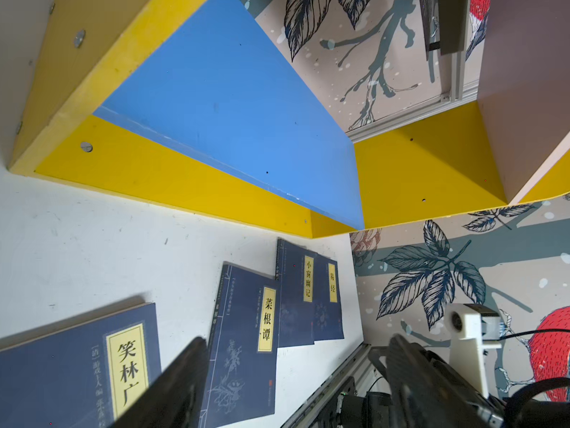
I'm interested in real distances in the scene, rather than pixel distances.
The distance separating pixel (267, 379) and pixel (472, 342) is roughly 28.9 centimetres.
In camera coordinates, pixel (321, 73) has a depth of 66.0 centimetres.
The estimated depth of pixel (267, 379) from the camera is 38.5 centimetres.
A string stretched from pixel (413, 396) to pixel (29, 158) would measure 27.5 centimetres.
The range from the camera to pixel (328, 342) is 59.4 centimetres.
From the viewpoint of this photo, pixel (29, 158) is 19.0 centimetres away.
